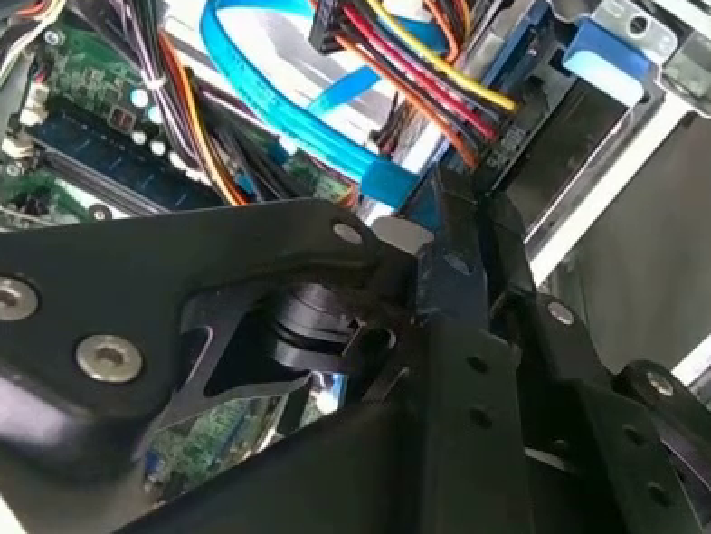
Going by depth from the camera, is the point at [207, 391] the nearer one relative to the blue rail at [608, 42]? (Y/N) Y
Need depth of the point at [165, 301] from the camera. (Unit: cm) 8.5 cm
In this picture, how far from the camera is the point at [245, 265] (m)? 0.098 m
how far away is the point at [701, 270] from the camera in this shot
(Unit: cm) 21.1 cm
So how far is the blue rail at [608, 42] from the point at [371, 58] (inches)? 2.0 in
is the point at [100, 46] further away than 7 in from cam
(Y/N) Y
